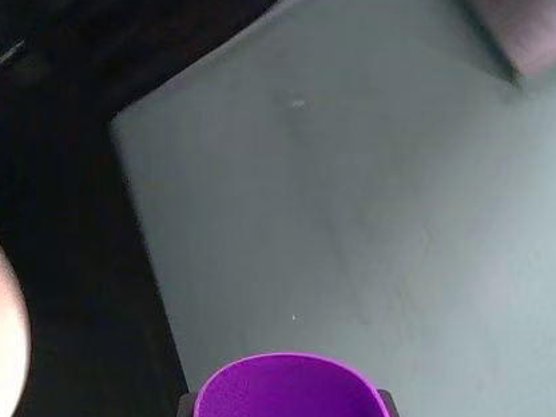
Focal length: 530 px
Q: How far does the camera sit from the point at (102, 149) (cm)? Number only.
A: 55.9
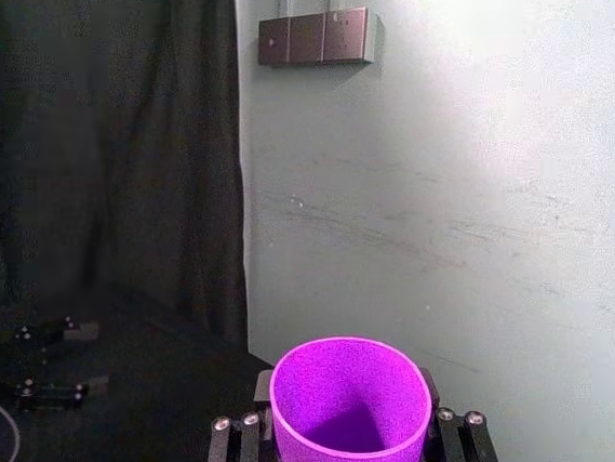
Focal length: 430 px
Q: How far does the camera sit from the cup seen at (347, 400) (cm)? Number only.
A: 16.2
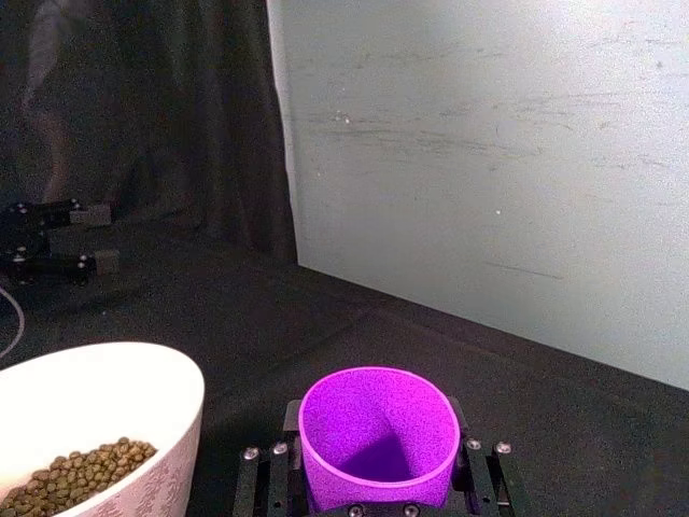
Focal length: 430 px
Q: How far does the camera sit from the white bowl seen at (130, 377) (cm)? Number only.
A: 25.3
